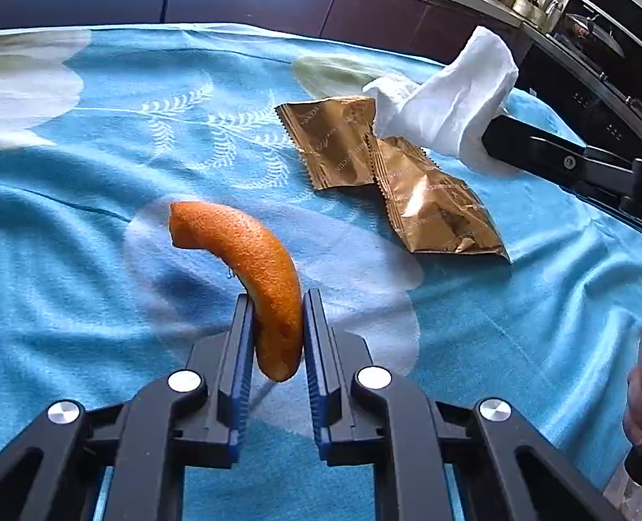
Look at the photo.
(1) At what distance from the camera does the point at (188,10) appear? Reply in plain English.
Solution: Close to 48.1 cm.
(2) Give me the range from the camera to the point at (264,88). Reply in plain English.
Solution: The point at (264,88) sits about 27.2 cm away.
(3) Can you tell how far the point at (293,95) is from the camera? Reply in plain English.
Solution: About 28.2 cm from the camera.
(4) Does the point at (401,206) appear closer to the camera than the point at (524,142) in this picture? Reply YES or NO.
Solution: NO.
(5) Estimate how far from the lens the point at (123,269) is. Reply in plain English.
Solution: About 14.9 cm from the camera.
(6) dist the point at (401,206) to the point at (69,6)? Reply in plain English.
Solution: About 48.5 cm, straight-line.
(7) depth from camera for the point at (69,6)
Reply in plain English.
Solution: Depth: 35.6 cm.
